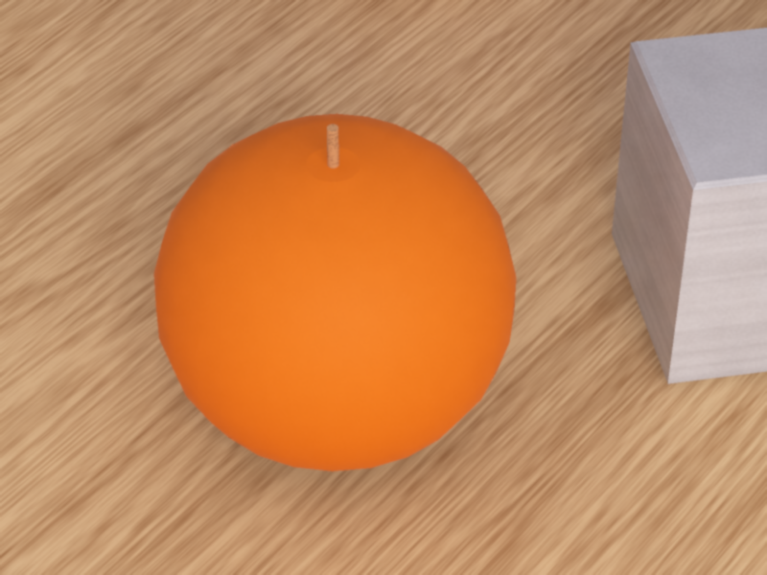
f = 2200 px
The actual distance between the point at (144, 331) and the point at (290, 449) is close to 7.9 cm.
The actual distance between the point at (663, 40) and the point at (515, 218) is close to 7.2 cm.
The actual distance between the point at (214, 366) and the point at (601, 312) is close to 12.0 cm.
Of the point at (214, 366) and the point at (515, 218), the one farther from the camera is the point at (515, 218).
